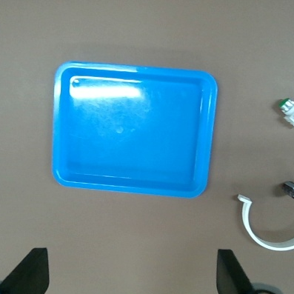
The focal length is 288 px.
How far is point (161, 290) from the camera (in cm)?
67.8
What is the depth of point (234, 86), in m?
0.60
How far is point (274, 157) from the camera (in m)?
0.62
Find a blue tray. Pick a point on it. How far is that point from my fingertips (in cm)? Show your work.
Where the fingertips would meet: at (132, 265), depth: about 16.4 cm
Blue tray: at (133, 187), depth: about 61.6 cm
Forward = object depth - fingertip depth = 61.6 - 16.4 = 45.2 cm
Right of the fingertips: about -2.6 cm
Down from the fingertips: about 0.3 cm
Straight-line distance = sqrt(forward^2 + right^2 + down^2) = sqrt(45.2^2 + (-2.6)^2 + 0.3^2) = 45.3 cm
